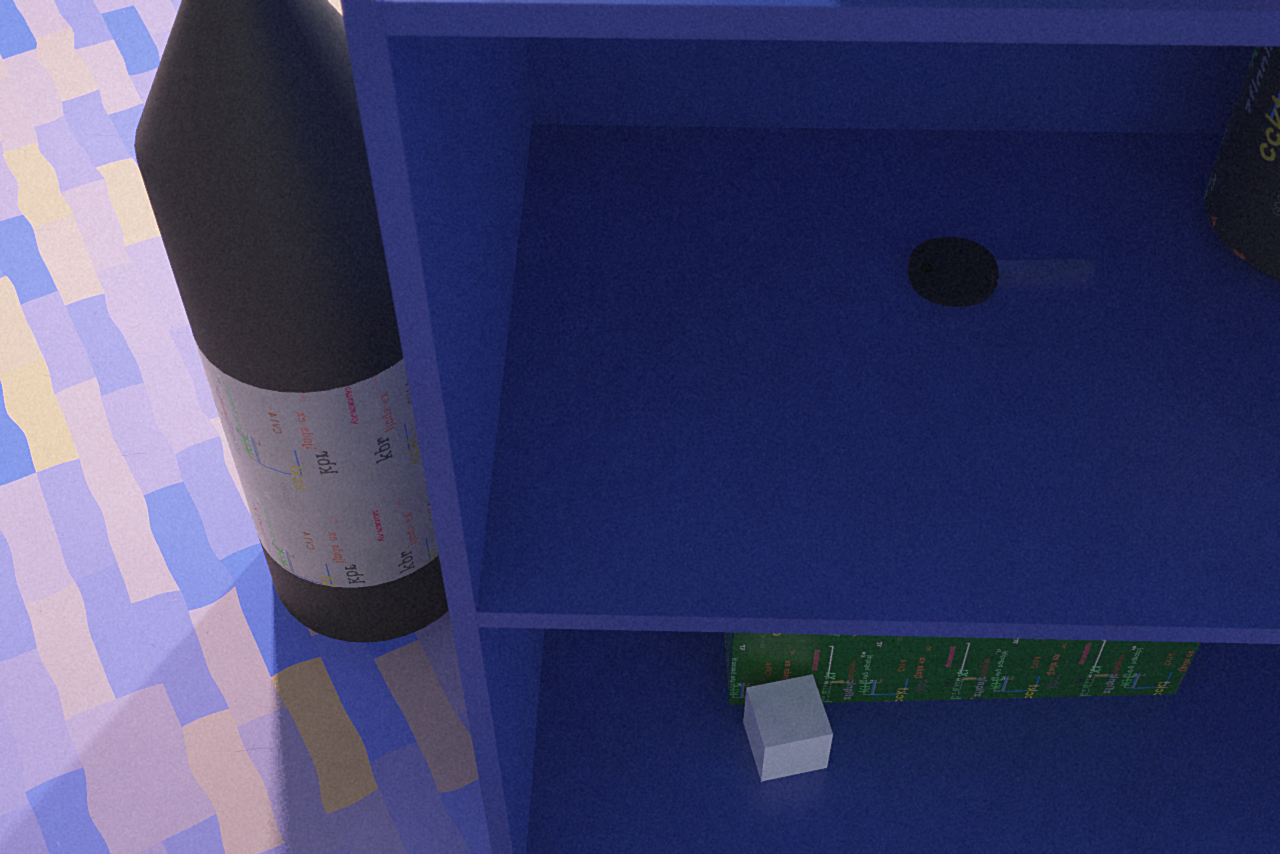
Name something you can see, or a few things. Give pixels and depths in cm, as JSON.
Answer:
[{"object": "key", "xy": [974, 271], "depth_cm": 49.6}]

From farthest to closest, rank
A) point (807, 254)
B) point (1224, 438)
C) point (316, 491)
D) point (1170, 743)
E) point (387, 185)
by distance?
point (1170, 743) > point (316, 491) > point (807, 254) > point (1224, 438) > point (387, 185)

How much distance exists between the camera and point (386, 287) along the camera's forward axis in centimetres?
50.9

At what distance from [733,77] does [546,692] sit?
25.0 cm

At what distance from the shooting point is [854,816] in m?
0.59

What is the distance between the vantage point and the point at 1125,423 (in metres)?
0.46

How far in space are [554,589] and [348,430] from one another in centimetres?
15.1

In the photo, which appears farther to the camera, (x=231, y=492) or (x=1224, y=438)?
(x=231, y=492)

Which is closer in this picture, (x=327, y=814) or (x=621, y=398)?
(x=621, y=398)

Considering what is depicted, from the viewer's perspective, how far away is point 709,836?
58.2 cm

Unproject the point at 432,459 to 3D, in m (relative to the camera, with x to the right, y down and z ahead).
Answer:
(-0.049, 0.008, 0.369)

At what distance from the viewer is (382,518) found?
0.59m

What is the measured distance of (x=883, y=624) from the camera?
0.42m

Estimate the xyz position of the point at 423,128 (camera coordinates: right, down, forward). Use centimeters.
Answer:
(-4.4, -6.1, 32.0)

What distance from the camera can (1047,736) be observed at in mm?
608

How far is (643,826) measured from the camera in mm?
585

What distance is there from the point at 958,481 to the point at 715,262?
0.11 m

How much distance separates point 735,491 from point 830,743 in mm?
178
